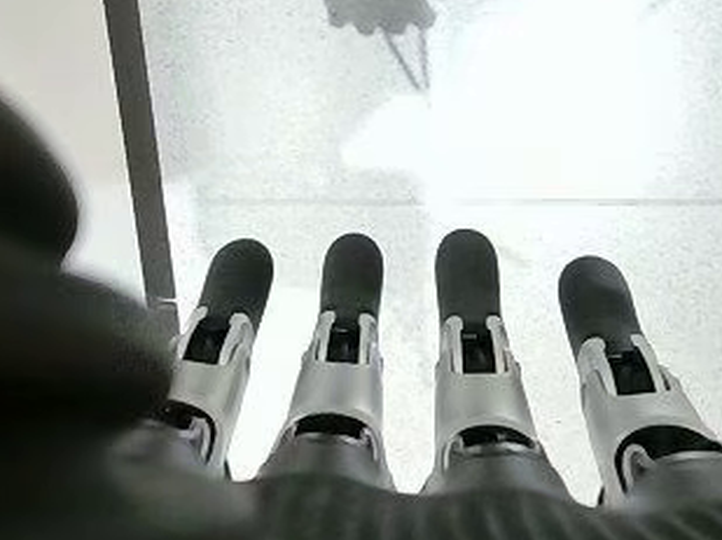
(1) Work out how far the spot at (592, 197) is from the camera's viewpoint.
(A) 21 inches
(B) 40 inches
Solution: A
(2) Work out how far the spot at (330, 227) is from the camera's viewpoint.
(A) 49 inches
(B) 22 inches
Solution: B
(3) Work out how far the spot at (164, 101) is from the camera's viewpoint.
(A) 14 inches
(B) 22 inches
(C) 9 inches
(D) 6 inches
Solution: B
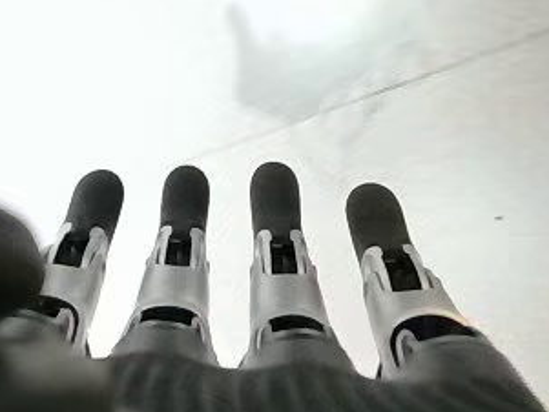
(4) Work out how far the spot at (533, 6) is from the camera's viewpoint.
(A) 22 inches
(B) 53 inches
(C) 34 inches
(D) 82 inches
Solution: A
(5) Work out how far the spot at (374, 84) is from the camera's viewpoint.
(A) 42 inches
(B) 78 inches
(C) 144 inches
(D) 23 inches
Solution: D
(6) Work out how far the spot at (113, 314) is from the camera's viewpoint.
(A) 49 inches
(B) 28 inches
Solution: B
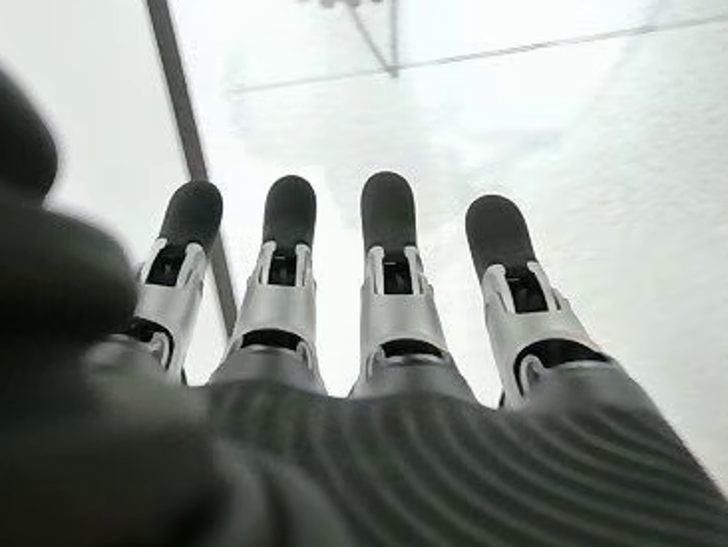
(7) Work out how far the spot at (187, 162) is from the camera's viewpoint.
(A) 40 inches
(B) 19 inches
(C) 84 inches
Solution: B
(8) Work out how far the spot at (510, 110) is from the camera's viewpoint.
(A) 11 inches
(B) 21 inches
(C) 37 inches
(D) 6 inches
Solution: B
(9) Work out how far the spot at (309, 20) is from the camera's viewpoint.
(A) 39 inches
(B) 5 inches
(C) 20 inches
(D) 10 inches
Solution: C
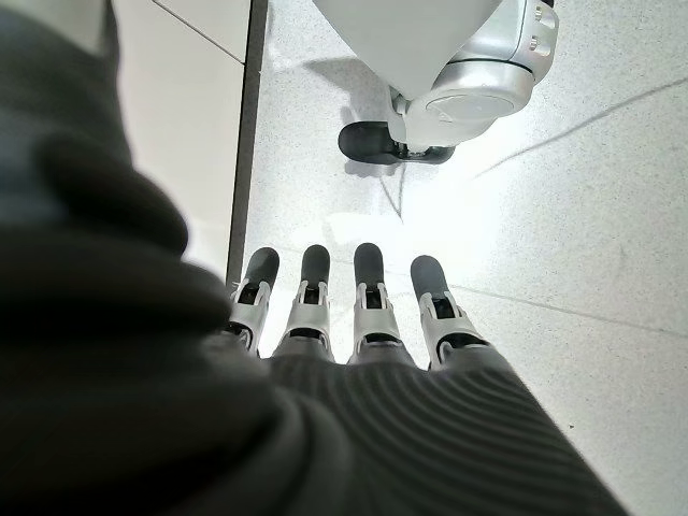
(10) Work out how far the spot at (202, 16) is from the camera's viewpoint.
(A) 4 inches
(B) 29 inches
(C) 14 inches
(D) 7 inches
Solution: C
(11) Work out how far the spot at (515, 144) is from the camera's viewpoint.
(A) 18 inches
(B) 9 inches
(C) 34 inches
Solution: A
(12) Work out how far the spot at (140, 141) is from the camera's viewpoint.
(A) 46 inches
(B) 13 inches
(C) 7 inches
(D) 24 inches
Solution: B
